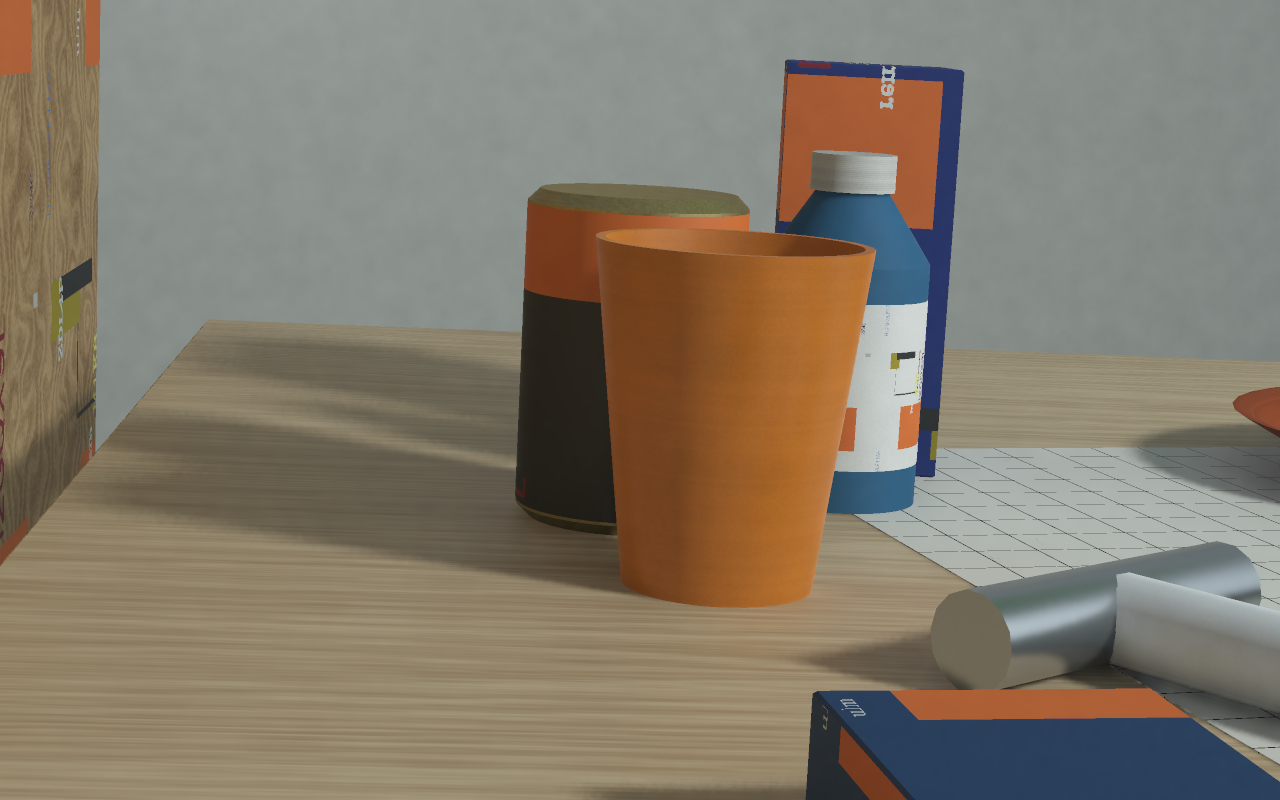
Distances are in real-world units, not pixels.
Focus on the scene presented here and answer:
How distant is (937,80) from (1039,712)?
41.7cm

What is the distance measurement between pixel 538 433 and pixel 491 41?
313.7 centimetres

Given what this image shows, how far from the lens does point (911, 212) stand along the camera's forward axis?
0.83m

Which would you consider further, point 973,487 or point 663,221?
point 973,487

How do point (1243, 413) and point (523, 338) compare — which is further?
point (1243, 413)

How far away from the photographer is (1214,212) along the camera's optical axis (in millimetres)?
4358

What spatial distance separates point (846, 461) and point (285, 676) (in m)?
0.28

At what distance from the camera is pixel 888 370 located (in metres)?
0.77

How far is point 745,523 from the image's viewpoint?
2.086 ft

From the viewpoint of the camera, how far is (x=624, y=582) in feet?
2.17

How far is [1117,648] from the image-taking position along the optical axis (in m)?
0.59

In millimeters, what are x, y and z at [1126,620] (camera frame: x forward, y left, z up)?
(583, -127, -58)

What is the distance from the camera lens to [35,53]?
0.99m

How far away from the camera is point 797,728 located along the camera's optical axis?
0.53 meters

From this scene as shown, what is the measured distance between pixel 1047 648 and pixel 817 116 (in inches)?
12.43

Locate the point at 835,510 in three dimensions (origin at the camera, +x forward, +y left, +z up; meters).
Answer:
(0.777, -0.068, -0.039)

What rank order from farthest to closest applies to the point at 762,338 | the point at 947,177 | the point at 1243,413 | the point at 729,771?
the point at 1243,413 > the point at 947,177 > the point at 762,338 > the point at 729,771
